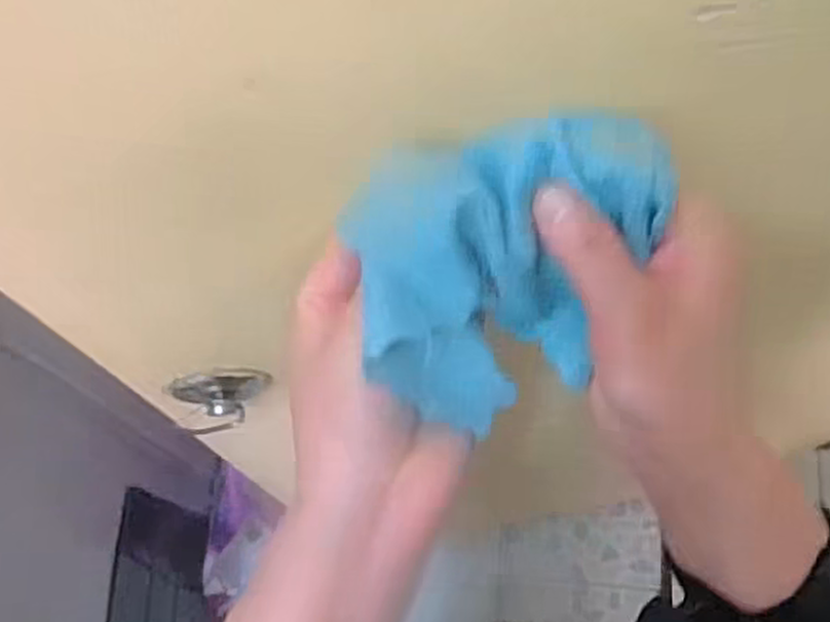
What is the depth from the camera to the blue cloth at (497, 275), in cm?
26.0
